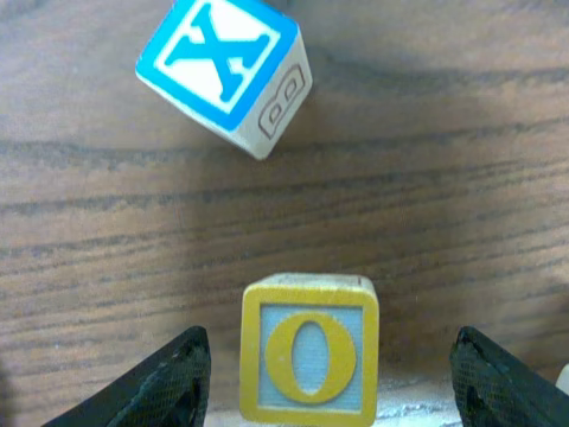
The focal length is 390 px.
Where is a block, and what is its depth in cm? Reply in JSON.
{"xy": [309, 312], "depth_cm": 8.0}
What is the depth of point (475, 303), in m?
0.111
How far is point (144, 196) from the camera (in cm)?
12.0
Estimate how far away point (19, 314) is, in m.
0.120
